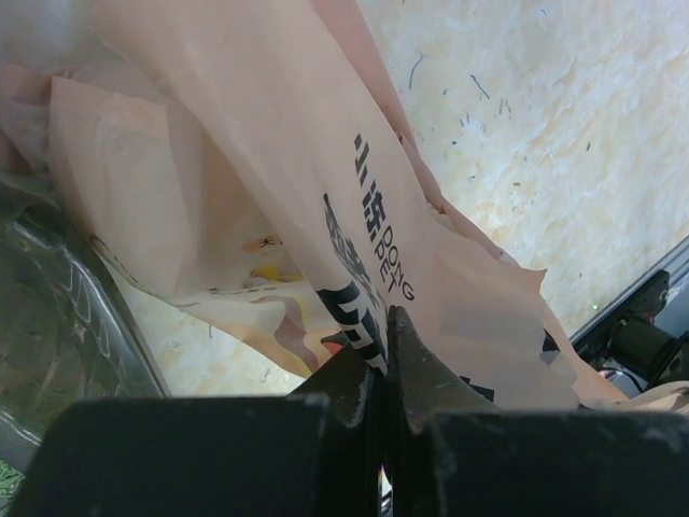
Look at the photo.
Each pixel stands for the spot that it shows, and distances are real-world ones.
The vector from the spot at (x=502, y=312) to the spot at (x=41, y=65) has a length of 205 mm.
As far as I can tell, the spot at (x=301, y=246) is 89 mm from the camera.
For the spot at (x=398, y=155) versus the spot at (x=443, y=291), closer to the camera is the spot at (x=398, y=155).
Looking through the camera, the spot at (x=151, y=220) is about 154 mm away.
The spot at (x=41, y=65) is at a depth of 192 mm.
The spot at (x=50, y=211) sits 157 mm from the camera.
